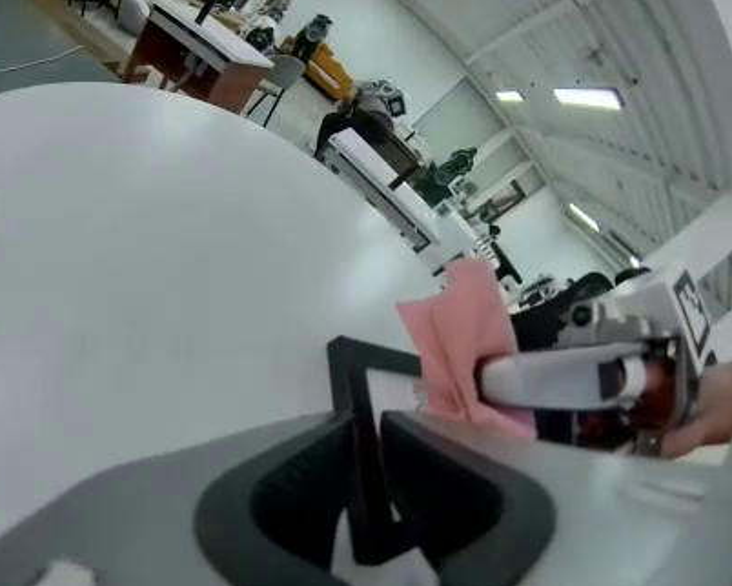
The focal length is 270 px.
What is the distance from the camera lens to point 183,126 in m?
0.168

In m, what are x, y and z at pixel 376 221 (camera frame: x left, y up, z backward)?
(-0.012, 0.089, -0.329)

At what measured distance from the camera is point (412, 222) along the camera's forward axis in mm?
1288

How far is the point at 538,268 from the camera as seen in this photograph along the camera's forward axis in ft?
18.696

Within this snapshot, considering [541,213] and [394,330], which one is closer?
[394,330]

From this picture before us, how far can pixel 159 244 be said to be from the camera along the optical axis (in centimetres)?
11.6

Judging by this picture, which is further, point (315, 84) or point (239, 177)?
point (315, 84)

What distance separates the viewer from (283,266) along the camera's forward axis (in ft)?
0.566

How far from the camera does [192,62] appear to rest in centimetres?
105.2

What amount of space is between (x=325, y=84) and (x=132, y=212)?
21.126 ft

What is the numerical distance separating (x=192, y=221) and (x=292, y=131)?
341.2 centimetres

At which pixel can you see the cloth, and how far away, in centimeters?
(463,348), 13.4 centimeters

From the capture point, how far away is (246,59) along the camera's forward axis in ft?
3.171

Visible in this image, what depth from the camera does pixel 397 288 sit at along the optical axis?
10.63 inches

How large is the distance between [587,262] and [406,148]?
5.028 metres

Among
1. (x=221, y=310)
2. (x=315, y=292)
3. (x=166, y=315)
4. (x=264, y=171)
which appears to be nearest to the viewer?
(x=166, y=315)

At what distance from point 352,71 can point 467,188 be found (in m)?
3.565

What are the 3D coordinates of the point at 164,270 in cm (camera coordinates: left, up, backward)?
(9.6, 1.0, -11.3)
